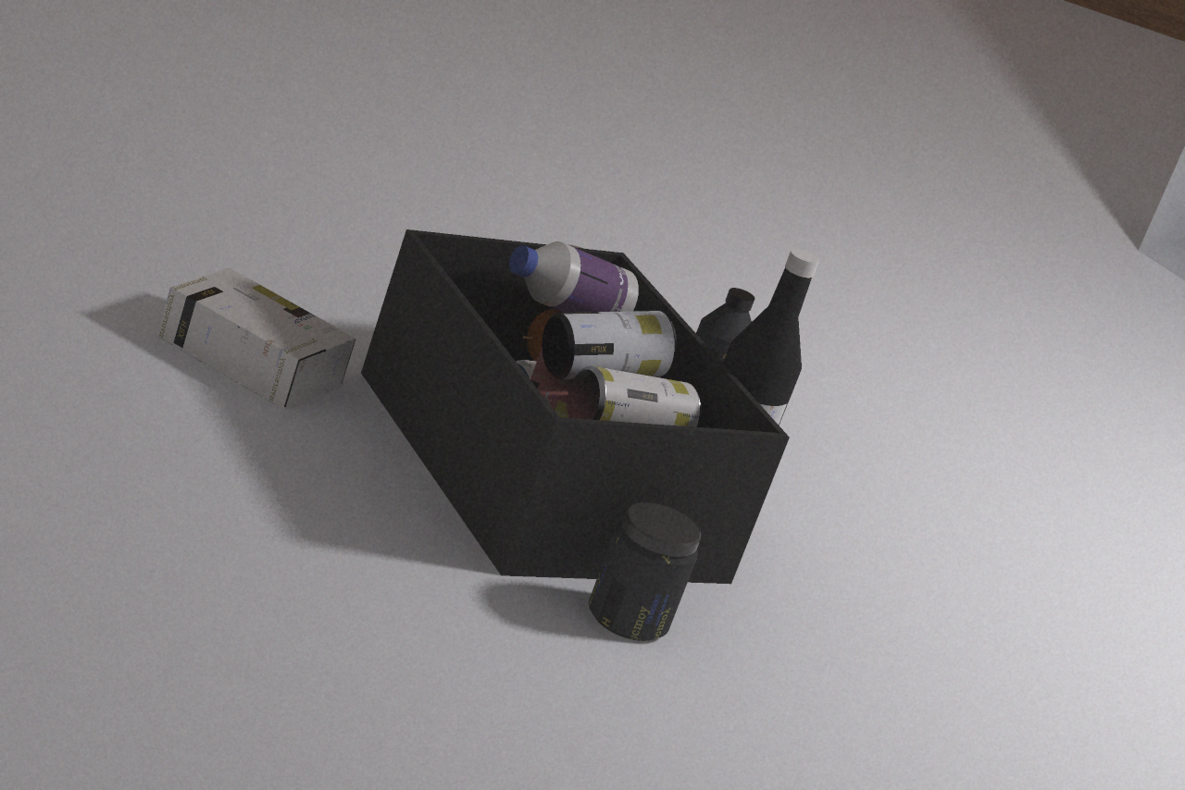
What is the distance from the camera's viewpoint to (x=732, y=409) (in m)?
2.67

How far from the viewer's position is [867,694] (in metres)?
2.55

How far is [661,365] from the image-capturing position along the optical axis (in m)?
2.69

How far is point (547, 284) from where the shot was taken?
274.3 centimetres

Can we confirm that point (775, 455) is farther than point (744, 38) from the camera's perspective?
No

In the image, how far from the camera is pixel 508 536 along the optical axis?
2.52 meters

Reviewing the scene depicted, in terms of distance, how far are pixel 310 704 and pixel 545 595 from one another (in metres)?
0.35

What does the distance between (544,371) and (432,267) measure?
153mm

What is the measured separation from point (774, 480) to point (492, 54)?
1182mm

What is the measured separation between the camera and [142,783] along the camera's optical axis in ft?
6.77

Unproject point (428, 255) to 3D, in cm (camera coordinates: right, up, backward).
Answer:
(-16.5, 14.0, -270.4)

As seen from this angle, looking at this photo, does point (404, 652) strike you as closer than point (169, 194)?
Yes

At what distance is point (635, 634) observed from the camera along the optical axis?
2.49 meters

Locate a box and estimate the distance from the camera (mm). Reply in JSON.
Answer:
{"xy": [255, 338], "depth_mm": 2682}

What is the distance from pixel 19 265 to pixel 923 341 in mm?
1190

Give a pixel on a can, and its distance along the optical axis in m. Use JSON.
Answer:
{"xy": [632, 399], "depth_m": 2.623}

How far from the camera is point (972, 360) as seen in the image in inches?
134.10

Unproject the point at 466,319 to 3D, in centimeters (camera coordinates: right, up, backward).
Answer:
(-12.3, 7.3, -262.2)

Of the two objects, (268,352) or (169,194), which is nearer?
(268,352)
